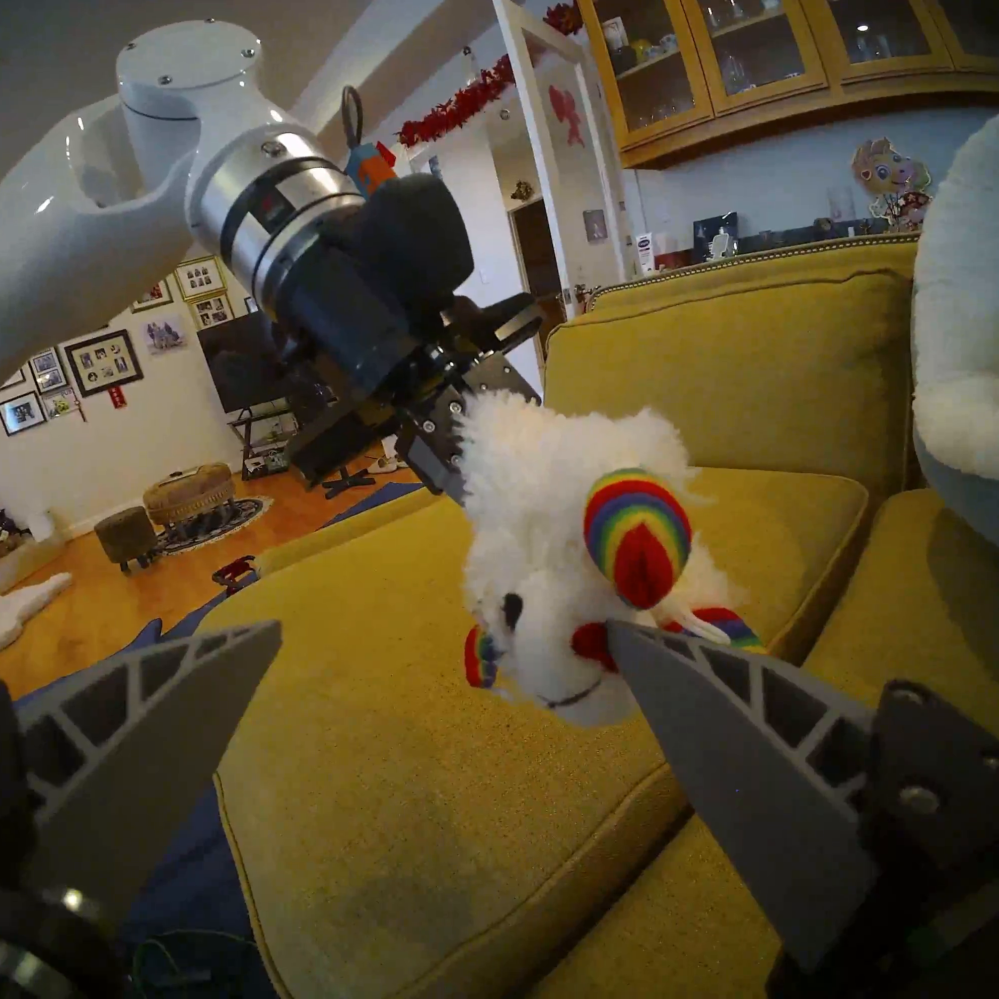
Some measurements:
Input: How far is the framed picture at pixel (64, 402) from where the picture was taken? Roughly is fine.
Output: 410 cm
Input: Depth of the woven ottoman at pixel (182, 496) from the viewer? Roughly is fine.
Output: 320 cm
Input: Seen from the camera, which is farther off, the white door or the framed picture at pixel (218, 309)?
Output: the framed picture
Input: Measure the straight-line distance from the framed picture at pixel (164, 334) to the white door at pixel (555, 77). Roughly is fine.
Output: 425 cm
